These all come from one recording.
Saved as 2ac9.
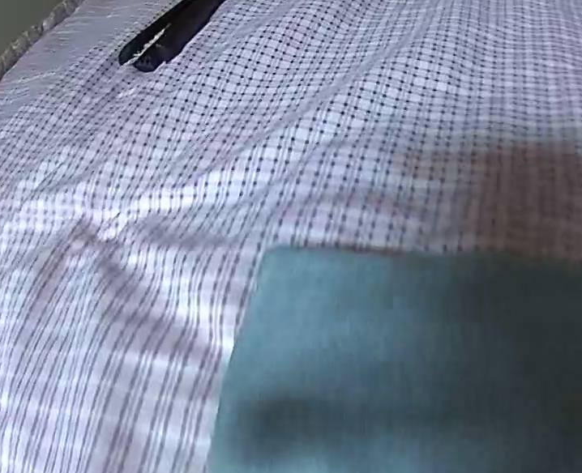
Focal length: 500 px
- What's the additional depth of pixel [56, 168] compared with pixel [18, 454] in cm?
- 11.9cm
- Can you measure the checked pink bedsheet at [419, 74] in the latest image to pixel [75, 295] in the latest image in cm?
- 23.3cm
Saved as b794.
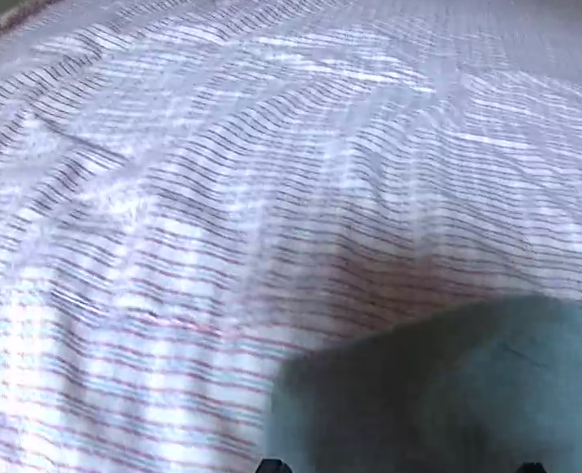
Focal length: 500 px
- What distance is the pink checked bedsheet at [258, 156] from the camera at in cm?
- 29.4cm
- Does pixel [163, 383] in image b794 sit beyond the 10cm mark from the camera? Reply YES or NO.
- YES
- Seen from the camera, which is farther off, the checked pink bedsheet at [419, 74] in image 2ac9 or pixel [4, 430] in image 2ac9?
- the checked pink bedsheet at [419, 74] in image 2ac9
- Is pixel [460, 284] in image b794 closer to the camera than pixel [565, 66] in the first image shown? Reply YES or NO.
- YES
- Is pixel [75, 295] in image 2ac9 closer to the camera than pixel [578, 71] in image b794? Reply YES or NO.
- YES
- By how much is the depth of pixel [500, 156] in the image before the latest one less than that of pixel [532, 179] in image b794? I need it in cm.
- 6.3cm
